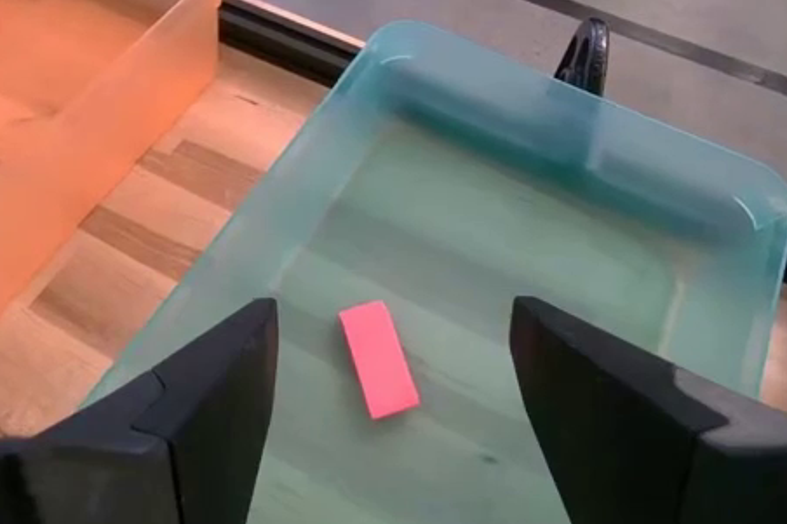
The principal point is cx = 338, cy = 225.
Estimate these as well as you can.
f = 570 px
(1) position of the pink eraser wrt camera, x right, y down, z forward, units inches?
Solution: 0.7, 2.7, 9.2
